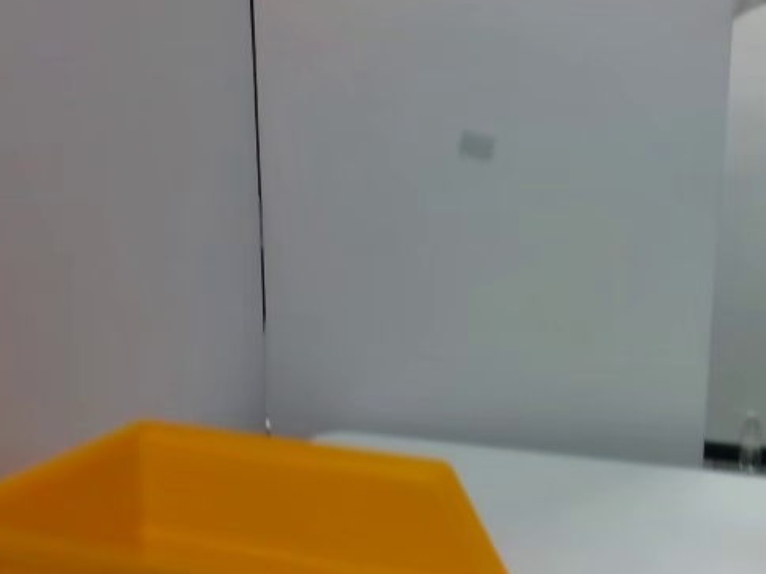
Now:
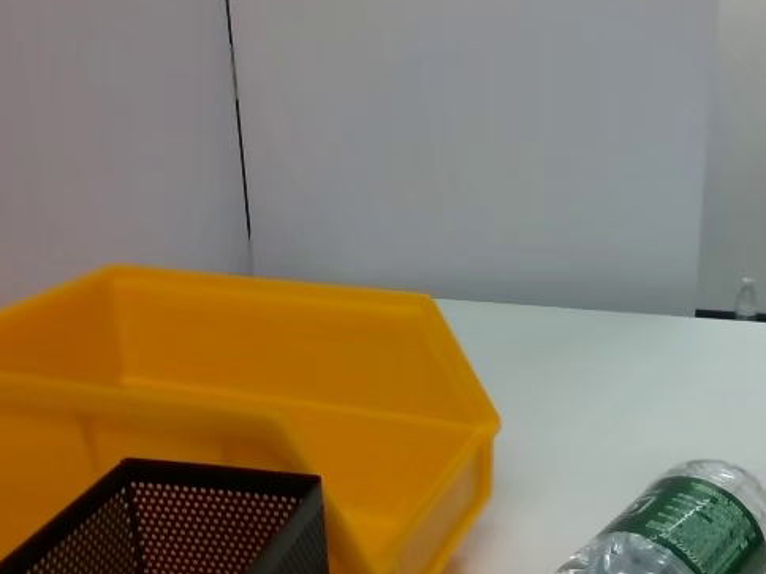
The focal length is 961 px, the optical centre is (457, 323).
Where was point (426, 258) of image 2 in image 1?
[437, 401]
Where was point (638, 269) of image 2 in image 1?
[645, 419]
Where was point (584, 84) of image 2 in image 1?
[593, 242]
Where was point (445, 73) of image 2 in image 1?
[461, 228]
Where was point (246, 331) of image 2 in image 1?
[266, 488]
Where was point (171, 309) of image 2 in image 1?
[195, 464]
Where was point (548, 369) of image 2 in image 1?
[557, 522]
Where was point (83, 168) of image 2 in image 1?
[115, 319]
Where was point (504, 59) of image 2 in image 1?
[517, 217]
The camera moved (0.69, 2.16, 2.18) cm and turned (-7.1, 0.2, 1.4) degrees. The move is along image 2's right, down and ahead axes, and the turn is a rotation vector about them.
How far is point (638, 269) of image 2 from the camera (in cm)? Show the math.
Match in image 1: (645, 419)
Lens distortion: small
Corrected for the turn = (645, 419) rotated by (7.1, -0.2, -1.4) degrees = (642, 295)
Disparity in y = 295 - 269 = 26 px
Pixels from centre = 295 - 323 = -28 px
Depth = (focal length * move down - pixels from centre * move ahead) / disparity = (961 * 2.16 - (-28) * 2.18) / 26 = (2075.76 - (-61.04)) / 26 = 2136.8 / 26 = 82.2 cm
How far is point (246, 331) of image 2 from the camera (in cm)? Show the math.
Match in image 1: (266, 488)
Lens distortion: small
Corrected for the turn = (266, 488) rotated by (7.1, -0.2, -1.4) degrees = (268, 372)
Disparity in y = 372 - 331 = 41 px
Pixels from centre = 372 - 323 = 49 px
Depth = (focal length * move down - pixels from centre * move ahead) / disparity = (961 * 2.16 - 49 * 2.18) / 41 = (2075.76 - 106.82) / 41 = 1968.94 / 41 = 48.0 cm
